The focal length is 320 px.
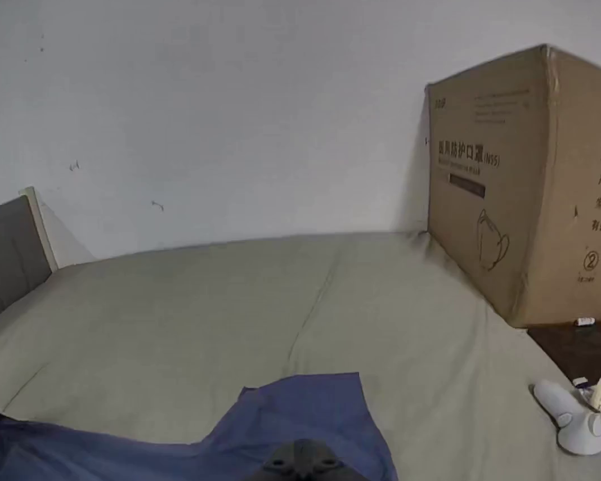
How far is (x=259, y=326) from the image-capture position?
1.817 feet

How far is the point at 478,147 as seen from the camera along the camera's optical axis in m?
0.63

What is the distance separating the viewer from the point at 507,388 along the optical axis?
34.9cm

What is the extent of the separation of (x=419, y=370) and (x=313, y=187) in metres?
0.73

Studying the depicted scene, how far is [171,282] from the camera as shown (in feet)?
2.59

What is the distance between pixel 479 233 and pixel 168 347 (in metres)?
0.69

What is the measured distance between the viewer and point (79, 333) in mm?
585

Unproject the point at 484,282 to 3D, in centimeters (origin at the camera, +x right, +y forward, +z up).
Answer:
(39.8, 61.9, -7.4)

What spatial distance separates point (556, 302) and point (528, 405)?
9.77 inches

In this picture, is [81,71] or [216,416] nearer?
[216,416]

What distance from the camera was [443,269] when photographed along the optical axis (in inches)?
29.36

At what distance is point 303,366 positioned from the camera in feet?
1.43

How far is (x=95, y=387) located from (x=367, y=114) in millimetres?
993

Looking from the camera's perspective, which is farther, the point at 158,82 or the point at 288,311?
the point at 158,82

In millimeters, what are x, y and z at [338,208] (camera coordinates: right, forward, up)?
(123, 1050, 107)

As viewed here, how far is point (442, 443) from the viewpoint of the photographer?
0.29 metres

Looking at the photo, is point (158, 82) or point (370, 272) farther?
point (158, 82)

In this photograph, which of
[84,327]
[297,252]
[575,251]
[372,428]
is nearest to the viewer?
[372,428]

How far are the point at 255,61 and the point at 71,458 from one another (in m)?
1.06

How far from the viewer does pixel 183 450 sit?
299 mm

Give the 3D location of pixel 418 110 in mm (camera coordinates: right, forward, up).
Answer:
(369, 944, 429)

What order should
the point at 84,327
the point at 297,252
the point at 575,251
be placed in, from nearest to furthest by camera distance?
the point at 575,251 → the point at 84,327 → the point at 297,252

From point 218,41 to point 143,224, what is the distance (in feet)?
2.23
